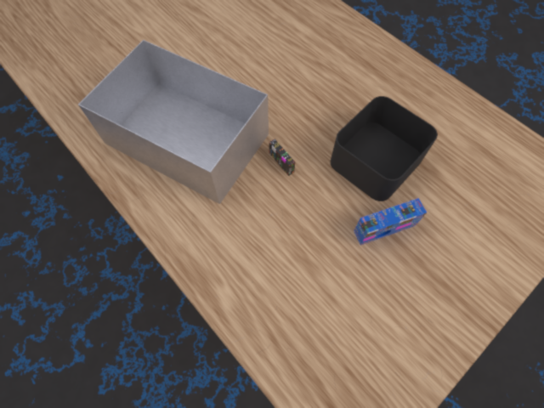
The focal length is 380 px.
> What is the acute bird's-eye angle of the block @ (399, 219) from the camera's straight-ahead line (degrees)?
71
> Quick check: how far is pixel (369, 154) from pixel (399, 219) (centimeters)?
18.8
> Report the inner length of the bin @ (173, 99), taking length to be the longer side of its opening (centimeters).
29.4
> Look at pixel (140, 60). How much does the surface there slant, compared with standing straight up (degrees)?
0
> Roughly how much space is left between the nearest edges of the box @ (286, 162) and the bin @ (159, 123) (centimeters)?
2.6
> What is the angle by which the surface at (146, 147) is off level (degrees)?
90
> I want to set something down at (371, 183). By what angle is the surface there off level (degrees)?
90
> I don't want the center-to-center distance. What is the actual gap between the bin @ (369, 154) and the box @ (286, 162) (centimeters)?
7.9
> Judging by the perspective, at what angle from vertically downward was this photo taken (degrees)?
26
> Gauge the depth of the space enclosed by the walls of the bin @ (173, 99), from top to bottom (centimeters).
12.4
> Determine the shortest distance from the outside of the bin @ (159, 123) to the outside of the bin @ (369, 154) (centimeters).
14.6
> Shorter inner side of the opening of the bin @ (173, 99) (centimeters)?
19.2
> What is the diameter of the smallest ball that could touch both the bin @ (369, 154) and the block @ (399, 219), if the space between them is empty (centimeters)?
3.8
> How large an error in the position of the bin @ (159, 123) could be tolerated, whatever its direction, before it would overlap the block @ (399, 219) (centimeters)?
25.5
